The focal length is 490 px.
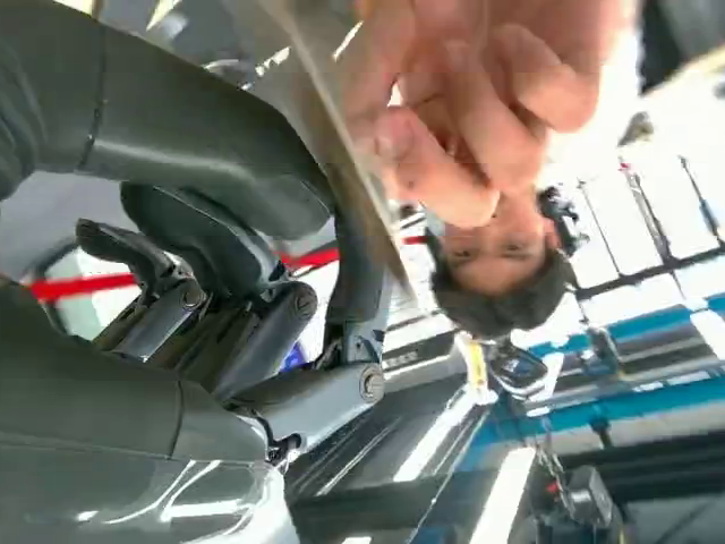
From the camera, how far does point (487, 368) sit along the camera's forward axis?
2126 millimetres

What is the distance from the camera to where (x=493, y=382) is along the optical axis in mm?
2145

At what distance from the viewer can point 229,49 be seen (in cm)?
191.0

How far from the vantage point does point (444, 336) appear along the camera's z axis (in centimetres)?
814.8

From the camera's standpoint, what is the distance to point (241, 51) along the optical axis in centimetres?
196.8

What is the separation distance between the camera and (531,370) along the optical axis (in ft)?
6.674
